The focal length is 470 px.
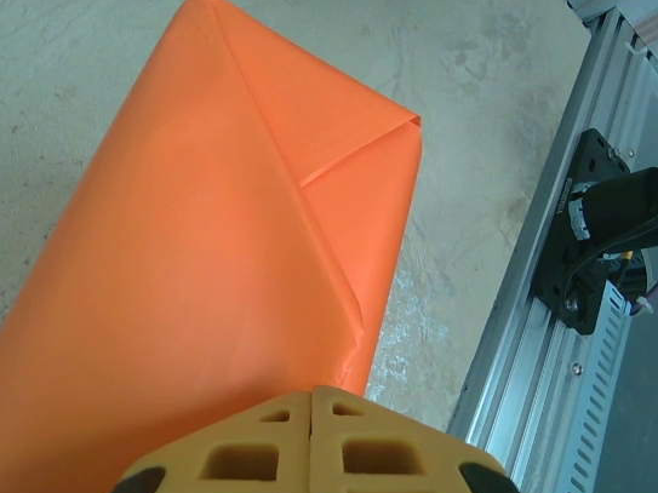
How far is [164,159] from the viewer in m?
0.090

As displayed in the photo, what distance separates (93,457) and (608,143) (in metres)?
0.540

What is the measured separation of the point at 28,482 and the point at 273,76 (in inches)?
3.59

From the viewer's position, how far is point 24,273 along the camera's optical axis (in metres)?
0.202

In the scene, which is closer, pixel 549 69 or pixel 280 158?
pixel 280 158

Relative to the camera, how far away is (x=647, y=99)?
0.553m

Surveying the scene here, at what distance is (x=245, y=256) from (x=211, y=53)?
0.045 metres

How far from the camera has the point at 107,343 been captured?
0.080 meters

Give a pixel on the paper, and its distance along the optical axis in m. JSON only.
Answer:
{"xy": [213, 252], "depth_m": 0.090}

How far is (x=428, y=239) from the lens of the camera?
0.333m

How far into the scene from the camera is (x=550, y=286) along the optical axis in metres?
0.380

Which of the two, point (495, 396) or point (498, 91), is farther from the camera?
point (498, 91)

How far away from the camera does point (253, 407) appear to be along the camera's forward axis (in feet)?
0.275

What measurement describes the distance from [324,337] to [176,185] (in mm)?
41

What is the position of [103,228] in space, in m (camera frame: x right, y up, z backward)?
(-0.041, 0.003, -0.084)

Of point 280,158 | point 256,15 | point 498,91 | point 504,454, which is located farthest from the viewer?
point 498,91

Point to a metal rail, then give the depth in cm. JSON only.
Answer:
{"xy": [535, 344], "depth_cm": 36.7}

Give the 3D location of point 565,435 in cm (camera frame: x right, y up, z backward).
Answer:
(17.6, -14.1, -36.2)

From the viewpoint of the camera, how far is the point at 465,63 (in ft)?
1.299
